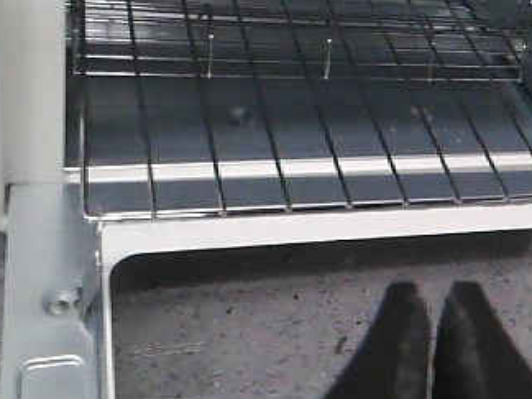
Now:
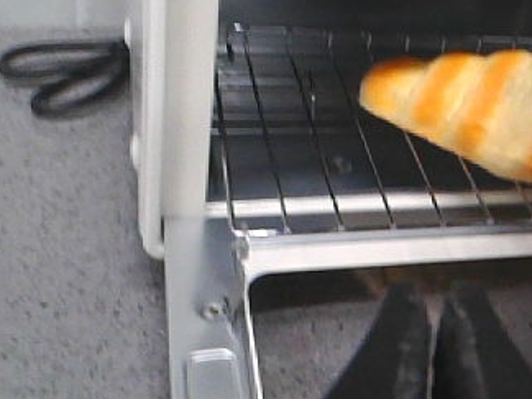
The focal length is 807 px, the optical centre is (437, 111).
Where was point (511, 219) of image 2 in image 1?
[433, 188]
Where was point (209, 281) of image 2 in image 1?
[60, 265]
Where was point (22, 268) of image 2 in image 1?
out of view
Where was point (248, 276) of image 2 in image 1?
[110, 259]
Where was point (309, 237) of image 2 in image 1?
[192, 209]
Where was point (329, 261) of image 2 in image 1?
[214, 239]
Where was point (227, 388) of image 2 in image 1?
out of view
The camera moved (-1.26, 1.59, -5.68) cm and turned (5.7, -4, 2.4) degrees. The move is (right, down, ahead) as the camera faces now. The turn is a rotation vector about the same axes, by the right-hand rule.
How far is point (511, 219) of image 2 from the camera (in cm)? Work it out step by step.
In image 1: (433, 188)
Lens distortion: small
With the camera's turn undone = (433, 188) rotated by (-5.7, 4, -2.4) degrees = (495, 269)
Parallax in y = 269 - 219 = 50 px
Pixels from centre = 269 - 111 = 158 px
Depth = (focal length × move down - pixels from centre × move ahead) / parallax = (807 × 1.59 - 158 × (-5.68)) / 50 = (1283.13 - (-897.44)) / 50 = 2180.57 / 50 = 43.6 cm
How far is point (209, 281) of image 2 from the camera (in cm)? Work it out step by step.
In image 1: (60, 265)
Lens distortion: small
With the camera's turn undone = (60, 265) rotated by (-5.7, 4, -2.4) degrees = (127, 359)
Parallax in x = 127 - 209 = -82 px
Pixels from centre = 127 - 437 = -310 px
Depth = (focal length × move right - pixels from centre × move ahead) / parallax = (807 × (-1.26) - (-310) × (-5.68)) / (-82) = (-1016.82 - 1760.8) / (-82) = -2777.62 / (-82) = 33.9 cm
